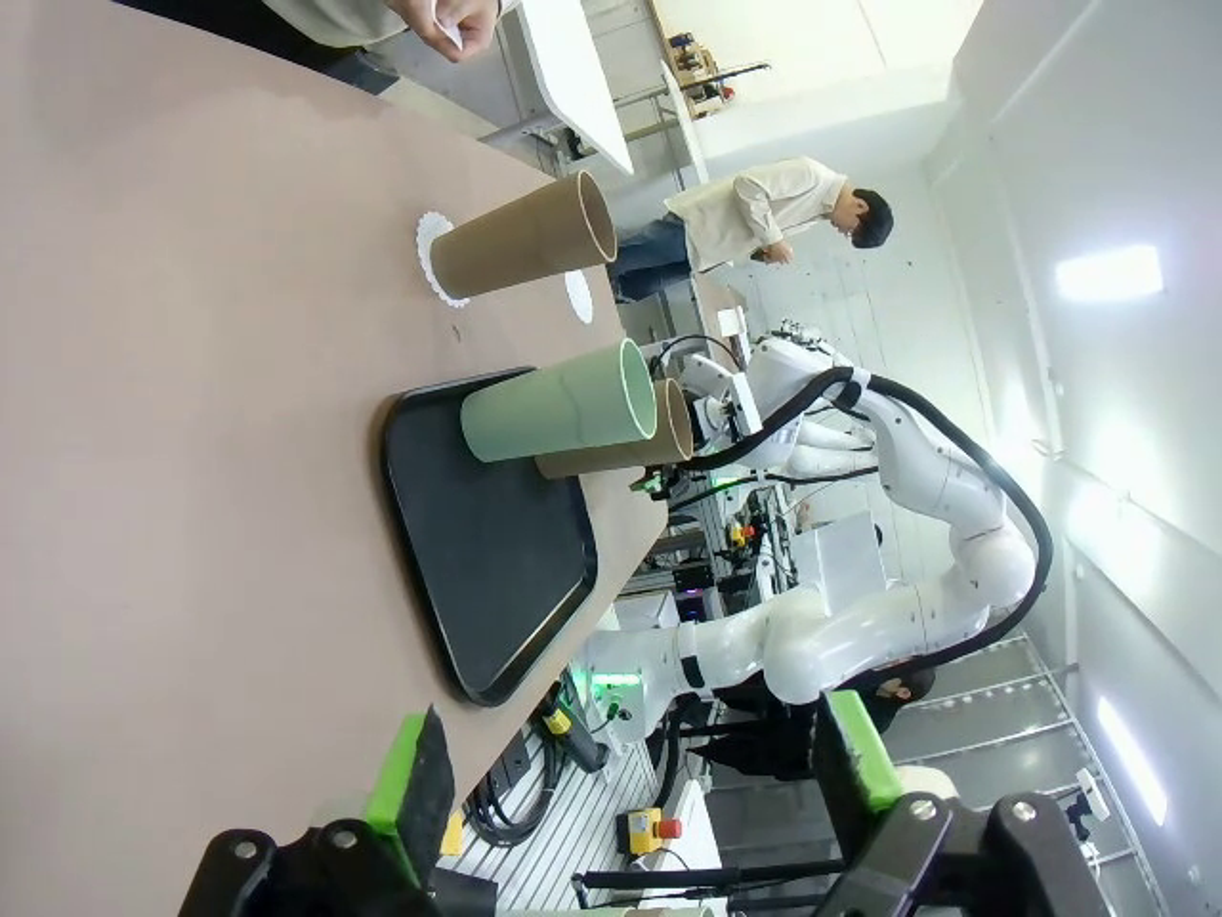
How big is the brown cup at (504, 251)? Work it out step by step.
Actual span ≈ 17.0 cm
Edge pixels: (435, 278), (608, 211)
Span in pixels = √((608 - 435)² + (278 - 211)²) = 186 px
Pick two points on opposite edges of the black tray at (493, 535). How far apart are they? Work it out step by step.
Actual span ≈ 26.5 cm
Edge pixels: (446, 384), (537, 657)
Span in pixels = √((537 - 446)² + (657 - 384)²) = 288 px
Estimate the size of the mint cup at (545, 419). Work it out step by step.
Actual span ≈ 17.1 cm
Edge pixels: (469, 446), (652, 383)
Span in pixels = √((652 - 469)² + (446 - 383)²) = 194 px
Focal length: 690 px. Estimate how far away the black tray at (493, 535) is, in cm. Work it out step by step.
Depth = focal length · actual span / span in pixels = 690 · 26.5 / 288 = 63.5 cm
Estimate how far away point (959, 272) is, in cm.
468.9
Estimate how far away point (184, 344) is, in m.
0.33
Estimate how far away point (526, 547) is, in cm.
67.2
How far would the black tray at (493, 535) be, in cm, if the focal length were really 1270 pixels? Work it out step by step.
Depth = focal length · actual span / span in pixels = 1270 · 26.5 / 288 = 116.9 cm
